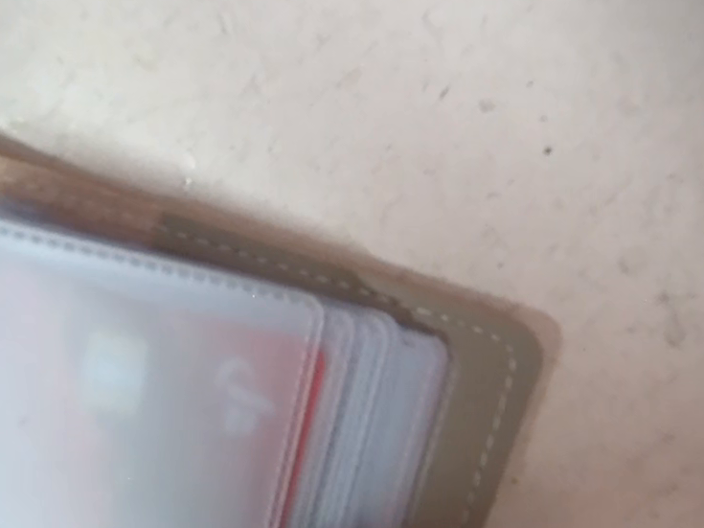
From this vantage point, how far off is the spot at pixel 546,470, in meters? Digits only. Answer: 0.10
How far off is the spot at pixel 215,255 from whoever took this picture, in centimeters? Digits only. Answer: 9
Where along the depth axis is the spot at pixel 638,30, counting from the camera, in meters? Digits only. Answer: 0.09
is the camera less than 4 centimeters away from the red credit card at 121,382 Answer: no
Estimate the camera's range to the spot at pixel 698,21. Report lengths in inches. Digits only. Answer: 3
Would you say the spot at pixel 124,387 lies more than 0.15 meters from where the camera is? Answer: no
